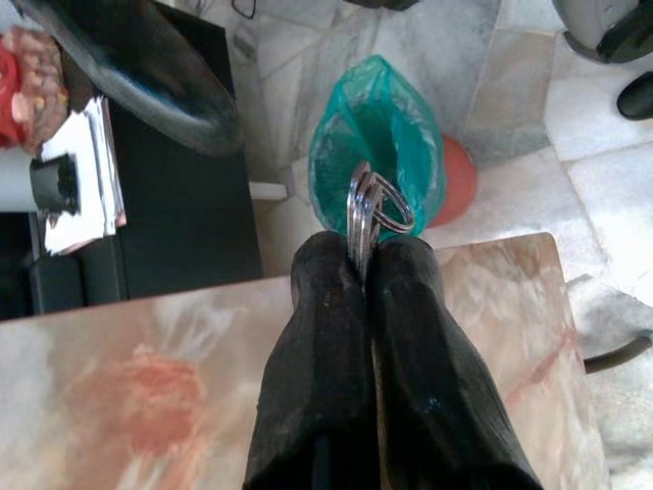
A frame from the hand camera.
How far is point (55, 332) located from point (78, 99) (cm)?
84.1 cm
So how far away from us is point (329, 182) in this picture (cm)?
The camera is 79.8 cm from point (329, 182).
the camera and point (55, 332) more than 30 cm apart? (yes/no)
no
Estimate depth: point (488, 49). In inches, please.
Approximately 31.8 in.
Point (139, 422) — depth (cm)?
Roughly 16.2 cm.
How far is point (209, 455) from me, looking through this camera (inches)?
It's about 7.0 in away.
